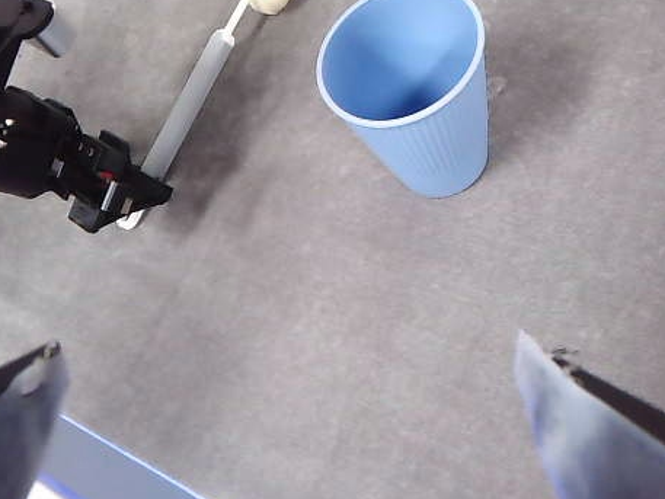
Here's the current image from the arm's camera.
What's the camera depth reading for the brush seen at column 192, row 105?
=> 19.0 in
What distance separates point column 189, row 156 from the camera?
=> 18.9 in
Looking at this photo, what's the depth of the cup seen at column 411, row 90?
=> 15.5 in
Tell me: point column 175, row 191 or point column 431, row 306, which is nearer the camera?
=> point column 431, row 306
what depth is point column 539, row 410 at
=> 4.8 in
What's the depth to point column 411, row 339?
=> 14.7 in
closest to cam between point column 616, row 250 and point column 9, row 255?
=> point column 616, row 250
